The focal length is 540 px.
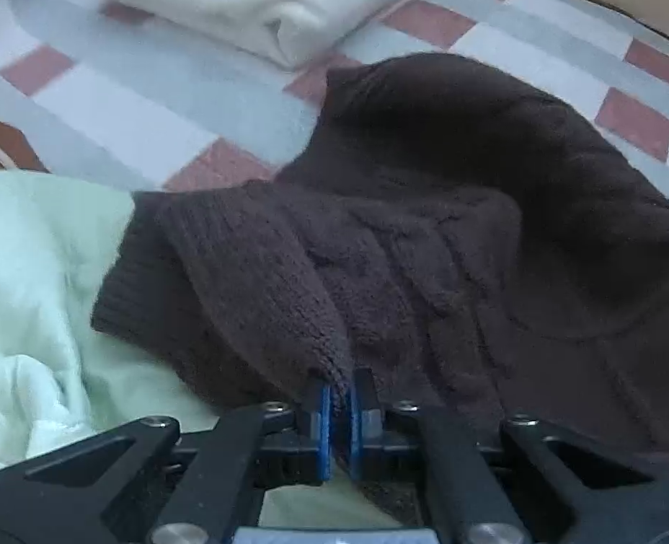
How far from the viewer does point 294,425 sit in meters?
0.109

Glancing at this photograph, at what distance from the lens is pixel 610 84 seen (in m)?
0.436

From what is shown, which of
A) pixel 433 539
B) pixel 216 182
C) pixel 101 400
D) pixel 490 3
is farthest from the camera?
pixel 490 3

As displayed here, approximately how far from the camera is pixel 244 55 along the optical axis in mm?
405

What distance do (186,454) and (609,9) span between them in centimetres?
63.7

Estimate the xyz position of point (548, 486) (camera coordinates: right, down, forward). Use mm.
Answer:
(34, 34, 75)

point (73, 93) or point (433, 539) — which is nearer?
point (433, 539)

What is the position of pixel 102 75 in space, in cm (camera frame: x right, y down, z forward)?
(-19.0, -16.0, 38.9)

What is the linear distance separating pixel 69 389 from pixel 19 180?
0.163 m

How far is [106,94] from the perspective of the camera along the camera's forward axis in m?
0.377

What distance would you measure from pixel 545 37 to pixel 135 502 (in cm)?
53.3

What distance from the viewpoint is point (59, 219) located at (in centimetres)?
28.9

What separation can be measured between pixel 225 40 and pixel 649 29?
0.473 meters

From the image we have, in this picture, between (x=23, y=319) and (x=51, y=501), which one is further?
(x=23, y=319)

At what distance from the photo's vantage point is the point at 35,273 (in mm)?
256

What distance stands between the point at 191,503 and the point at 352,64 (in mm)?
391

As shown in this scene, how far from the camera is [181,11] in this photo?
38.8 centimetres

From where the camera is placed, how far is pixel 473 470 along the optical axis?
80 millimetres

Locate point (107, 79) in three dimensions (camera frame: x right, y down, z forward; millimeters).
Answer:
(-183, -156, 387)

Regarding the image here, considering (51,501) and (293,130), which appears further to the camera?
(293,130)

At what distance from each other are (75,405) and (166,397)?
0.140 feet

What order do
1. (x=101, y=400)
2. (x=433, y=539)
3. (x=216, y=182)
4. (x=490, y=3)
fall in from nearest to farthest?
(x=433, y=539) → (x=101, y=400) → (x=216, y=182) → (x=490, y=3)

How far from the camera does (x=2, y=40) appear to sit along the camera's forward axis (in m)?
0.419
